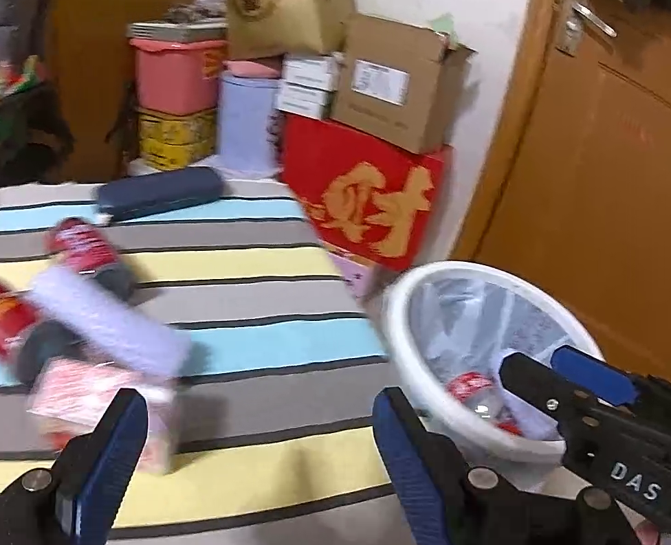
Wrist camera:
Which one is closer up, the surface at [463, 265] or the spot at [111, 321]? -> The spot at [111, 321].
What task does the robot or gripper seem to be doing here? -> Clearing trash off the table
So how far away from us is the pink printed carton at [93, 397] in this picture in millimetres? -> 172mm, roughly.
What's the range from the camera to the surface at [360, 374] in millimetres? -> Roughly 298mm.
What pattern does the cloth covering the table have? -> It has stripes of grey, yellow and light blue separated by dark lines.
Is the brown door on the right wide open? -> No, the brown door looks closed.
